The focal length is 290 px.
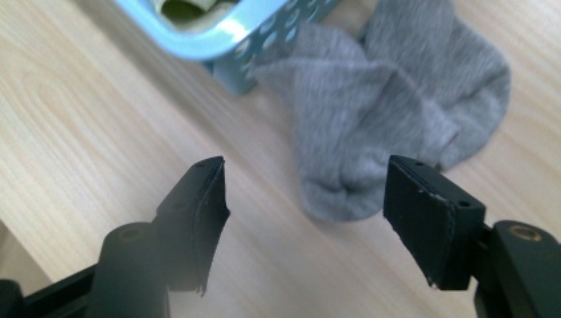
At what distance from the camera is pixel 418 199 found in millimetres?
80

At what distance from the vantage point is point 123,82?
18.1cm

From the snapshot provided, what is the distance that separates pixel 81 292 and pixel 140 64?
155 mm

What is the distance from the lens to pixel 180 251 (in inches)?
2.71

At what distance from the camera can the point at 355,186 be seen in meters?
0.157

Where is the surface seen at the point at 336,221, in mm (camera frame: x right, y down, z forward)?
(32, 36, 164)

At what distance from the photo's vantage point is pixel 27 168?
0.181 m

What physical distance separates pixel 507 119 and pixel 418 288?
108 mm

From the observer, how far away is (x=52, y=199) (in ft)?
0.585

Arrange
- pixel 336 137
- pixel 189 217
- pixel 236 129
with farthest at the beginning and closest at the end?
pixel 236 129 > pixel 336 137 > pixel 189 217

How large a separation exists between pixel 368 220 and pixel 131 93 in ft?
0.536

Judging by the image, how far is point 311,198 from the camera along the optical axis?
16.3cm

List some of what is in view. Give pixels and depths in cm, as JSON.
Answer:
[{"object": "light blue basket", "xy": [218, 36], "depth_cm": 9.0}, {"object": "wooden table", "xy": [85, 125], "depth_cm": 18.0}]

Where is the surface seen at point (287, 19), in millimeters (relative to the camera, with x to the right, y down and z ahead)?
(4, -65, 134)

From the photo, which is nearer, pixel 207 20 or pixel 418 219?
pixel 418 219

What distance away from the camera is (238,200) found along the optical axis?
17.0cm

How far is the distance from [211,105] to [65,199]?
4.27 inches

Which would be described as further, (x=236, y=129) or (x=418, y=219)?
(x=236, y=129)
